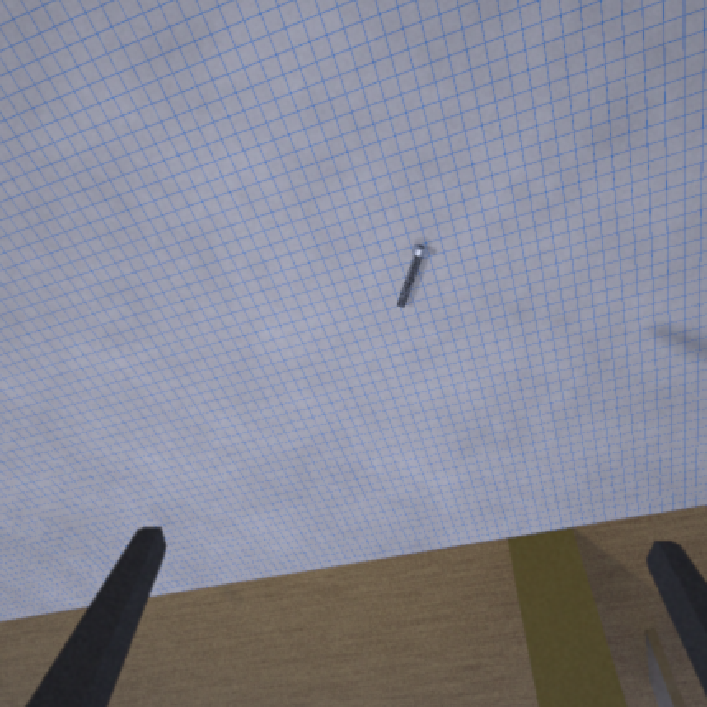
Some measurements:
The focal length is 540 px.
Hey, which is nearer the camera, the bolt @ 412,272 or the point at 490,9?
the point at 490,9
What's the camera's distance to the point at 345,71 (inches)?
11.0 inches
Pick the farther one: the point at 289,439 or the point at 676,131.
the point at 289,439
Less than 20 inches between the lens and the point at 562,300?
yes
Say the depth of the point at 430,238. Give it in inches.
12.7 inches
